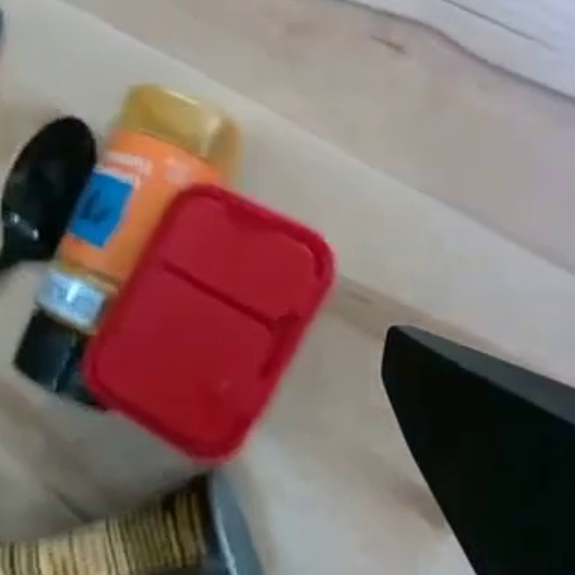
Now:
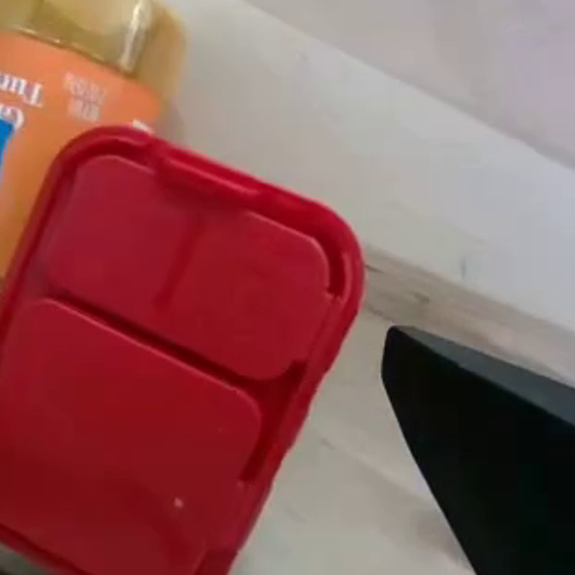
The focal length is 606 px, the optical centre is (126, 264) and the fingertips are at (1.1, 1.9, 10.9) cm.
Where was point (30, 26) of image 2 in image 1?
[147, 128]
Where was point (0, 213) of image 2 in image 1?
[121, 238]
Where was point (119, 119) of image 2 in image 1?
[204, 181]
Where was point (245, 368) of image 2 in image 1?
[263, 311]
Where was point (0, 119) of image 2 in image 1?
[125, 182]
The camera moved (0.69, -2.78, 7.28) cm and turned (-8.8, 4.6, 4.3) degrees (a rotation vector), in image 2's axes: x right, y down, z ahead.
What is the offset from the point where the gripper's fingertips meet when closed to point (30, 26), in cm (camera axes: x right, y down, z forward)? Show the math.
Same point in image 1: (147, 128)
Lens distortion: small
With the camera's turn undone = (147, 128) rotated by (8.8, -4.6, -4.3) degrees = (84, 26)
Disparity in x = 84 − 30 = 54 px
Pixels from centre = 84 − 126 = -42 px
Depth = (focal length × move right − pixels from centre × move ahead) ÷ disparity = (606 × 0.69 − (-42) × 7.28) ÷ 54 = (418.14 − (-305.76)) ÷ 54 = 723.9 ÷ 54 = 13.4 cm
Right of the camera = (x − centre x) × depth ÷ focal length = (30 − 126) × 13.4 ÷ 606 = -2.1 cm
Down from the camera = (y − centre y) × depth ÷ focal length = (26 − 264) × 13.4 ÷ 606 = -5.3 cm
Offset = (right, down, depth) − fingertips = (-2.1, -5.3, 13.4) − (1.1, 1.9, 10.9) = (-3.2, -7.2, 2.5) cm
Is that point where the fingertips would close? no
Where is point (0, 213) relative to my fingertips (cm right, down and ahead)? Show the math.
Same point in image 1: (121, 238)
Lens distortion: small
With the camera's turn undone = (121, 238) rotated by (8.8, -4.6, -4.3) degrees = (66, 145)
Disparity in y = 145 − 213 = -68 px
Pixels from centre = 145 − 264 = -119 px
Depth = (focal length × move down − pixels from centre × move ahead) ÷ disparity = (606 × (-2.78) − (-119) × 7.28) ÷ (-68) = (-1684.68 − (-866.32)) ÷ (-68) = -818.36 ÷ (-68) = 12.0 cm
Right of the camera = (x − centre x) × depth ÷ focal length = (0 − 126) × 12.0 ÷ 606 = -2.5 cm
Down from the camera = (y − centre y) × depth ÷ focal length = (213 − 264) × 12.0 ÷ 606 = -1.0 cm
Offset = (right, down, depth) − fingertips = (-2.5, -1.0, 12.0) − (1.1, 1.9, 10.9) = (-3.6, -2.9, 1.1) cm
Is that point where the fingertips would close? no
